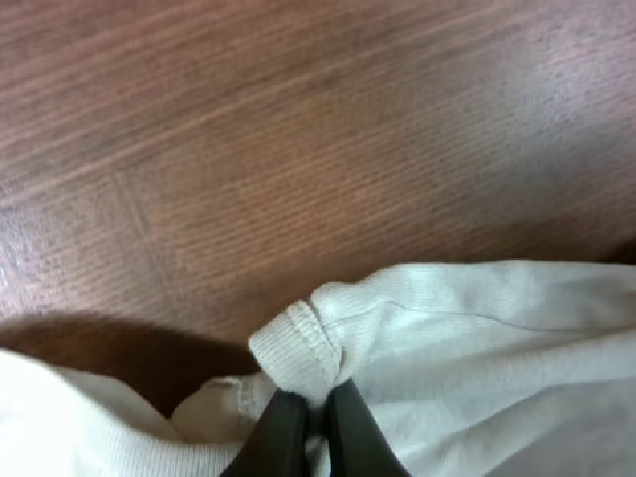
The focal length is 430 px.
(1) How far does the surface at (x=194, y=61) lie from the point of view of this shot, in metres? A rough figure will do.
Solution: 0.12 m.
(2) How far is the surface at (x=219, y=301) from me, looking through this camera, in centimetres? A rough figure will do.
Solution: 13 cm.
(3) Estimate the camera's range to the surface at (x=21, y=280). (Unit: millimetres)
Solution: 117 mm.
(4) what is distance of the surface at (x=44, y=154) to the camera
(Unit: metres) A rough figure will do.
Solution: 0.12 m.
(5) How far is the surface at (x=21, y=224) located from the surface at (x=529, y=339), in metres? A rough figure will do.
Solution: 0.15 m.
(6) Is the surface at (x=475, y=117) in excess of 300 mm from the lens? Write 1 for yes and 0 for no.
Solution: 0
